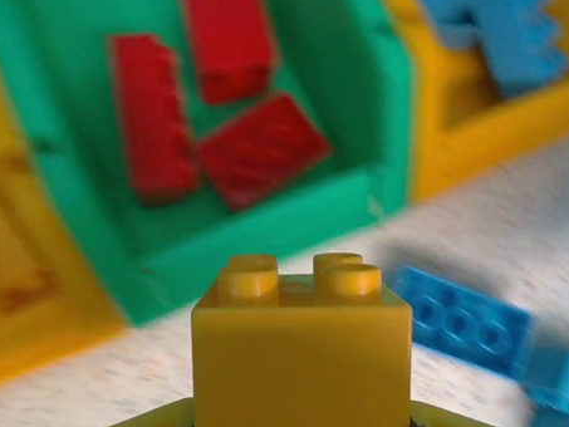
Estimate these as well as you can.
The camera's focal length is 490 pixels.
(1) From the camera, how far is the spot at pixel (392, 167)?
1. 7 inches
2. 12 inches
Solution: 1
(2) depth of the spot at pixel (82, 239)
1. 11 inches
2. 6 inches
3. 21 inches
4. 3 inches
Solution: 2
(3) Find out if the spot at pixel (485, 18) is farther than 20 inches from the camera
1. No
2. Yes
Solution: 1
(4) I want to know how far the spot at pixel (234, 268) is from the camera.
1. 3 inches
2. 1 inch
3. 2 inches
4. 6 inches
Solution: 1
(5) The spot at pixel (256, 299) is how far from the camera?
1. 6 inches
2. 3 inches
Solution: 2
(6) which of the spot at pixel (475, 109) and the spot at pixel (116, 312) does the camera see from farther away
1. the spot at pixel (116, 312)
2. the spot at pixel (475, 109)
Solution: 2
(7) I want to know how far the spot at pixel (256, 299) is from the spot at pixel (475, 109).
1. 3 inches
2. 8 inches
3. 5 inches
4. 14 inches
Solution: 2
